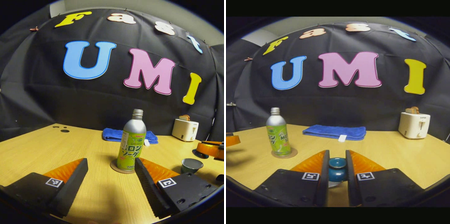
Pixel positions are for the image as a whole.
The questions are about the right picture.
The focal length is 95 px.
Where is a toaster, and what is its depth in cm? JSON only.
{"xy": [414, 124], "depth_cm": 34.9}
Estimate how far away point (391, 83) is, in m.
0.44
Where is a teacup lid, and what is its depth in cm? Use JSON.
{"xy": [337, 169], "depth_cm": 9.9}
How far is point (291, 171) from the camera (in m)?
0.07
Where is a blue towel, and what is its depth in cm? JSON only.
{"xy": [334, 131], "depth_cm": 52.3}
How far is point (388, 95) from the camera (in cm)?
47.2
